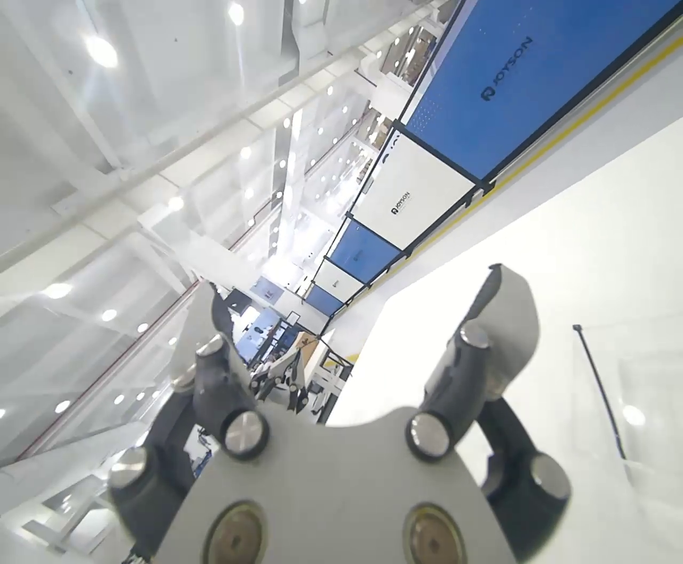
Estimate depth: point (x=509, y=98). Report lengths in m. 1.546
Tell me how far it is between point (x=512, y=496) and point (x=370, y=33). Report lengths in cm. 617.7
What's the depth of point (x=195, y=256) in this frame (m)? 3.883
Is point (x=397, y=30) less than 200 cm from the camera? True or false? false
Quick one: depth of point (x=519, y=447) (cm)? 7.1
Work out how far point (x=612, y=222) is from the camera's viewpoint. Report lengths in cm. 26.8
